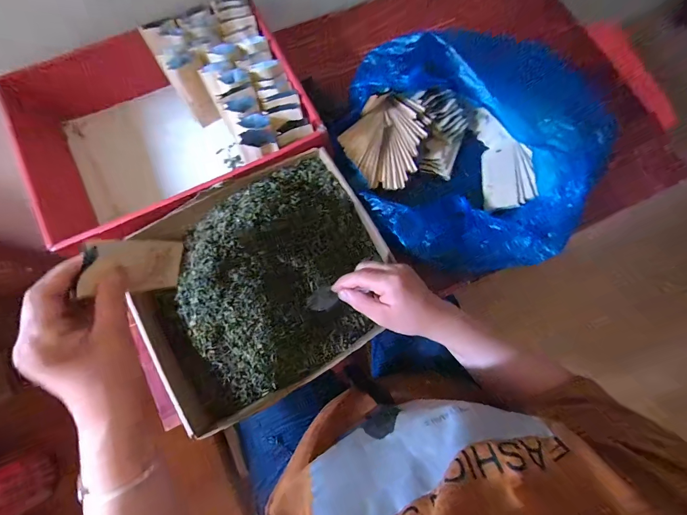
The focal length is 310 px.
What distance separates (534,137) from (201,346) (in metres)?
0.55

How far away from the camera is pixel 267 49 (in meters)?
0.47

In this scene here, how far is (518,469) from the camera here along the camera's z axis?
0.727ft

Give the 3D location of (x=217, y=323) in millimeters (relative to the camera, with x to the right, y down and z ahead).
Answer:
(-165, 87, 406)

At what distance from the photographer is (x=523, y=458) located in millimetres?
226

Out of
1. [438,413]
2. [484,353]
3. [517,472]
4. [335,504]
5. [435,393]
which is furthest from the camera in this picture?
[435,393]

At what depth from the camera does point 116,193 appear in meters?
0.50

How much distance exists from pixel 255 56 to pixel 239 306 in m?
0.37

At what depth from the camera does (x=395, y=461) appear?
0.28m

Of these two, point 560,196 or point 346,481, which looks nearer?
point 346,481

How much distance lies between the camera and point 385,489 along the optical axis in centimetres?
25.6

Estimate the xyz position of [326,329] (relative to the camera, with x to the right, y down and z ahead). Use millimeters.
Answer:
(-23, 98, 426)

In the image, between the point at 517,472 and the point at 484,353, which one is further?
the point at 484,353

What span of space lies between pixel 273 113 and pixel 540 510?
1.595 feet

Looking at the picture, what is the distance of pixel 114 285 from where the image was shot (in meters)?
0.27

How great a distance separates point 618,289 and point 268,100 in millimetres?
515

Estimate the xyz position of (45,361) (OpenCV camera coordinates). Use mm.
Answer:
(-219, 76, 227)

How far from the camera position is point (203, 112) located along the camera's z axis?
51.1cm

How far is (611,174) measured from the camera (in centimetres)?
37.5

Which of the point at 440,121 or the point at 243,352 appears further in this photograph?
the point at 440,121

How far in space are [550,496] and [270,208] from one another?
372 millimetres

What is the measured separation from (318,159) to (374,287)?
23.2 centimetres

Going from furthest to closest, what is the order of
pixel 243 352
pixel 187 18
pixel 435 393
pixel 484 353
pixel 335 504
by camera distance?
pixel 435 393 → pixel 187 18 → pixel 243 352 → pixel 484 353 → pixel 335 504
